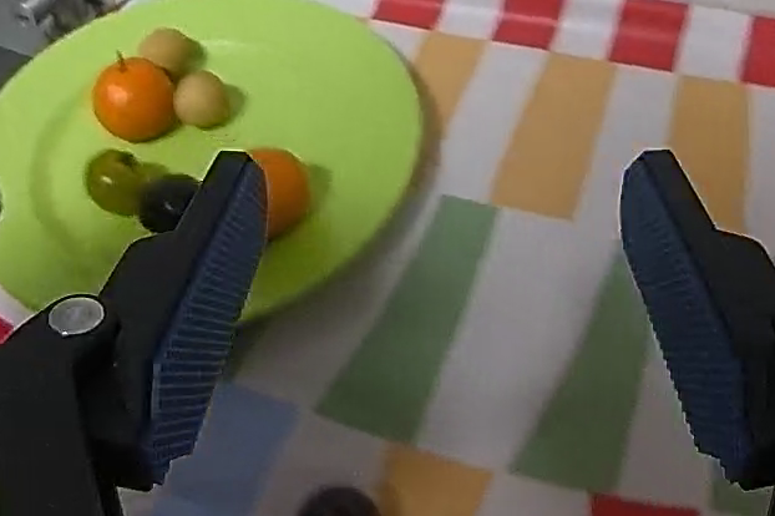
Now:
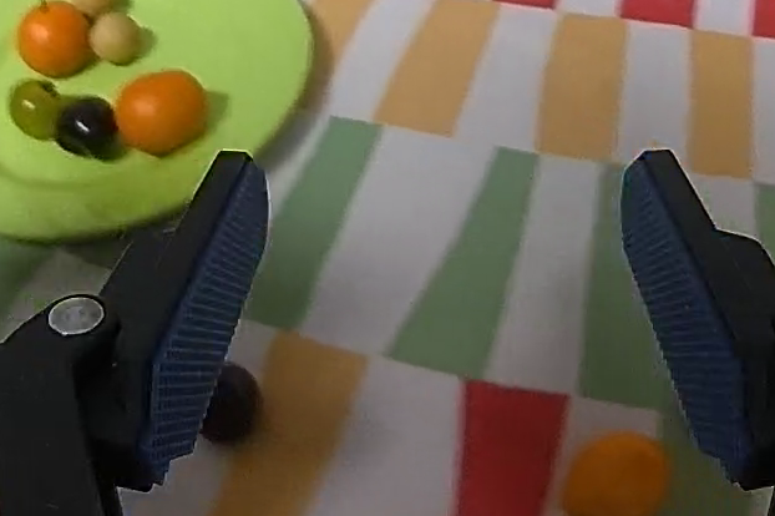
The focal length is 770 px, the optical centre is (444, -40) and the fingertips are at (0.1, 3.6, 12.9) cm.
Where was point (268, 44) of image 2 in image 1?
[372, 110]
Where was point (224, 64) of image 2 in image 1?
[323, 132]
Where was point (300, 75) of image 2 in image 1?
[411, 150]
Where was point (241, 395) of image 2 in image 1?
out of view
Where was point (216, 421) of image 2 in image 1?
out of view
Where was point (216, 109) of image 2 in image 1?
[317, 185]
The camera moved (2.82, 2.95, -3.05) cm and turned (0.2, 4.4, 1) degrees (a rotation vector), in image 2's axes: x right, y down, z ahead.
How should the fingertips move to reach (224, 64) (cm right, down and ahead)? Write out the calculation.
Same point in image 1: (323, 132)
Lens distortion: small
With the camera's turn undone = (323, 132) rotated by (-0.2, -4.4, -1) degrees = (265, 140)
Disparity in y = 140 - 64 = 76 px
Pixels from centre = 140 - (-40) = 180 px
Depth = (focal length * move down - pixels from centre * move ahead) / disparity = (770 * 2.95 - 180 * (-3.05)) / 76 = (2271.5 - (-549)) / 76 = 2820.5 / 76 = 37.1 cm
Right of the camera: about -11.0 cm
Down from the camera: about 5.2 cm
From the fingertips = (right, down, depth) - fingertips = (-11.0, 5.2, 37.1) - (0.1, 3.6, 12.9) = (-11.1, 1.6, 24.2) cm
Would the fingertips close on that exact spot? no
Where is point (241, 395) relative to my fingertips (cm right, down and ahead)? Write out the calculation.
Same point in image 1: out of view, so can't triangulate
Depth by eye: about 21.2 cm
Right of the camera: about -6.5 cm
Down from the camera: about 13.9 cm
From the fingertips = (right, down, depth) - fingertips = (-6.5, 13.9, 21.2) - (0.1, 3.6, 12.9) = (-6.6, 10.3, 8.3) cm
Would the fingertips close on that exact spot? no
